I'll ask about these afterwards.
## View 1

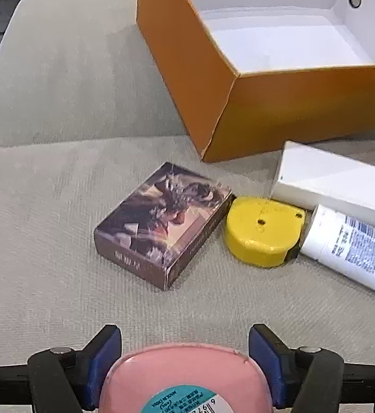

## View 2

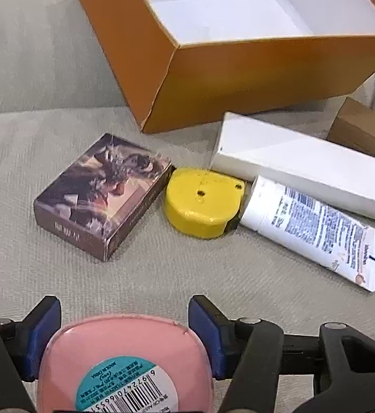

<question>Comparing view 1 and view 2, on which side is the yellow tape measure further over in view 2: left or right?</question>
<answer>Left</answer>
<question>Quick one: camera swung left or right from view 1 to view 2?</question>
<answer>Right</answer>
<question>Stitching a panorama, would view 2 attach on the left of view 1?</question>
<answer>No</answer>
